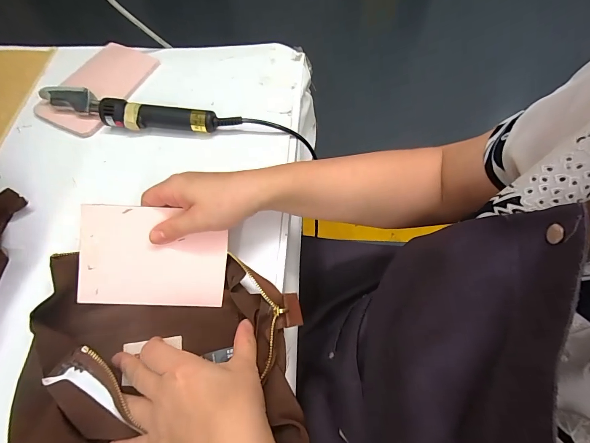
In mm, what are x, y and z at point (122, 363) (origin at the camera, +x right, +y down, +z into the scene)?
(-165, 136, 311)

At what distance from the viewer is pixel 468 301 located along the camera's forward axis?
236 millimetres

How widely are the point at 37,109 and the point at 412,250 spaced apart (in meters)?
0.56

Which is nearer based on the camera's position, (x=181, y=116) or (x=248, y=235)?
(x=248, y=235)

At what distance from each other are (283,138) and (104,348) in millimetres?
332

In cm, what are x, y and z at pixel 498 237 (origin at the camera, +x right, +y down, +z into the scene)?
(13.8, 1.1, 23.2)

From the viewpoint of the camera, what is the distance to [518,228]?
0.727 ft

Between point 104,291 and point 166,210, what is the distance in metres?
0.10

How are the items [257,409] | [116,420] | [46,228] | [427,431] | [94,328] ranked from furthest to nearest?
[46,228]
[94,328]
[116,420]
[257,409]
[427,431]

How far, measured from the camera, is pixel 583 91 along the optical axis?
222 millimetres

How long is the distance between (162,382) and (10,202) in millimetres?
311

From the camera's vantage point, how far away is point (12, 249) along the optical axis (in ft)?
1.27

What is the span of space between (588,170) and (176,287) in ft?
1.14

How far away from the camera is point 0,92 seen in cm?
51.7

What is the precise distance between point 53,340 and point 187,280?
0.13 m

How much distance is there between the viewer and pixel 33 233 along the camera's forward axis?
39.8 cm

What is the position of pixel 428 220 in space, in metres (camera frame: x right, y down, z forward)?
(0.151, -0.001, 0.385)

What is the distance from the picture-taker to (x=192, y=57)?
54.2cm

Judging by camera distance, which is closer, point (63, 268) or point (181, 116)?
point (63, 268)

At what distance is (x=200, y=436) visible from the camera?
236mm

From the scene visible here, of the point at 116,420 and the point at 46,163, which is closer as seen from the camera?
the point at 116,420

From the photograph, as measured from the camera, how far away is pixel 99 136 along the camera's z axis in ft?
1.53

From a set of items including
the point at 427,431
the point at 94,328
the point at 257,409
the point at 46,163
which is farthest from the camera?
the point at 46,163
